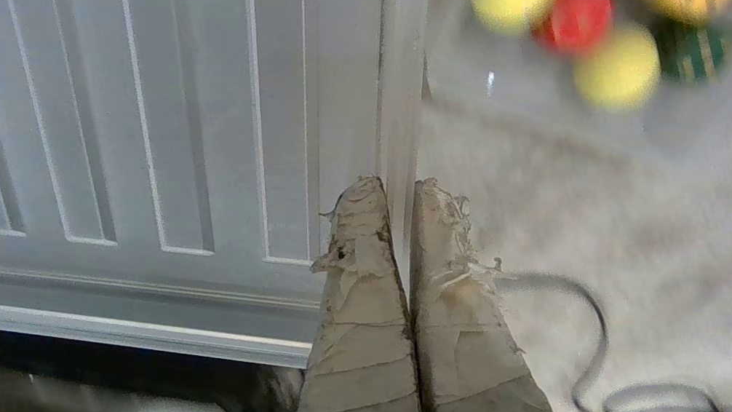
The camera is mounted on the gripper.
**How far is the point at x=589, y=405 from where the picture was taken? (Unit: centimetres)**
76.3 centimetres

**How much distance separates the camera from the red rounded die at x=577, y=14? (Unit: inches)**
14.9 inches

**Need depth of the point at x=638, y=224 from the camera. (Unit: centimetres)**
56.1 centimetres

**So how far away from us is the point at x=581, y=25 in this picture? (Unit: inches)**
15.1 inches

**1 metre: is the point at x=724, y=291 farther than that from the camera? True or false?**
false

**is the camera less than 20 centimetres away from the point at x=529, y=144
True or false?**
false

